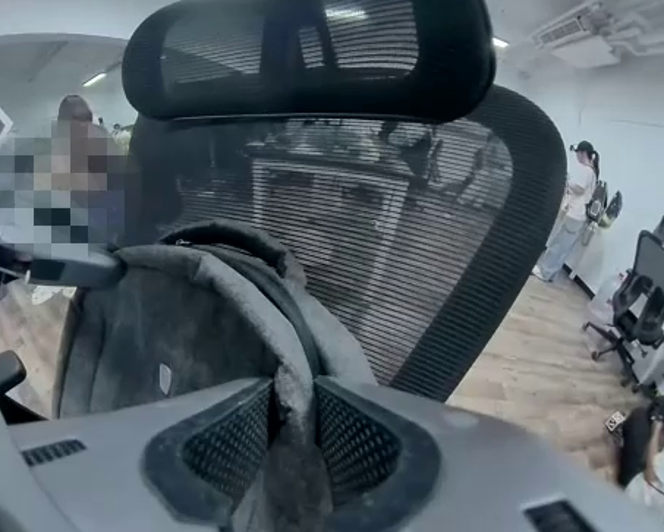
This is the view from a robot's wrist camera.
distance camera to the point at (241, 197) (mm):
205
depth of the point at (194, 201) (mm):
221
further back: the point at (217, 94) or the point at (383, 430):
point at (217, 94)
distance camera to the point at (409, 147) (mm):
162
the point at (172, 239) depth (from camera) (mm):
148
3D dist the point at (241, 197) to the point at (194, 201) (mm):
69
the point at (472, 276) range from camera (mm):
179
